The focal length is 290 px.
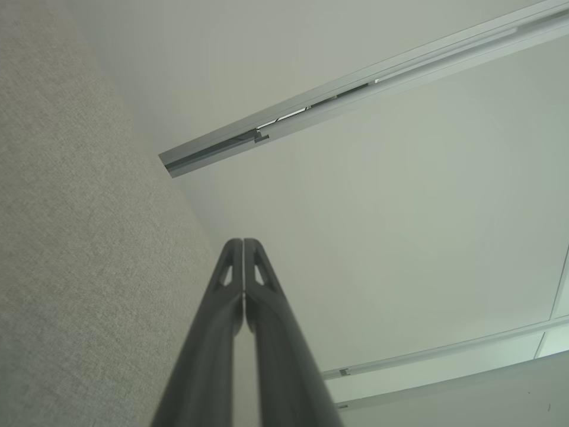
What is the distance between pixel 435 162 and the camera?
2.540 feet

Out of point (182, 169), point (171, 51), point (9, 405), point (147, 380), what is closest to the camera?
point (9, 405)

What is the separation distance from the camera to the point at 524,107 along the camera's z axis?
715 millimetres

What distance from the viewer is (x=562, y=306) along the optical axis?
44.62 inches

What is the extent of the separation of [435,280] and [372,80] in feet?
2.21

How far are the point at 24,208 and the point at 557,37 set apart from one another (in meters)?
0.93

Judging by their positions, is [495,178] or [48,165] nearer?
[48,165]

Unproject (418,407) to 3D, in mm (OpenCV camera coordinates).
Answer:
(554, 800, 1219)

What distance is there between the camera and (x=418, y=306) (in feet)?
3.45

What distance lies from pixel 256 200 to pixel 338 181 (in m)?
0.21

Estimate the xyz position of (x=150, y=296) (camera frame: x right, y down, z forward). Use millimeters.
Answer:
(-113, 70, 231)

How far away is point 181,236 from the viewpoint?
343 mm

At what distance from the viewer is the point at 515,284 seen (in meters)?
1.04

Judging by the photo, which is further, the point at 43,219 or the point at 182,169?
the point at 182,169

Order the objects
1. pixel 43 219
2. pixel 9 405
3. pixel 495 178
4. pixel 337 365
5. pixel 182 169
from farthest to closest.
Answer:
pixel 337 365 → pixel 495 178 → pixel 182 169 → pixel 43 219 → pixel 9 405

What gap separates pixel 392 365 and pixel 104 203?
4.230ft

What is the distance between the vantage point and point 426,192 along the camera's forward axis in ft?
2.68

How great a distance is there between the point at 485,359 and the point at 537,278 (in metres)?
0.42

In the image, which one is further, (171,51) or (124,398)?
(171,51)

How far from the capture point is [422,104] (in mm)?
694

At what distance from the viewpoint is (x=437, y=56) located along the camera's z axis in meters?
0.64

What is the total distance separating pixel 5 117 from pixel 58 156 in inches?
1.49

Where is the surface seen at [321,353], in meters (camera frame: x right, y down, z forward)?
(0.144, 0.543, 1.134)
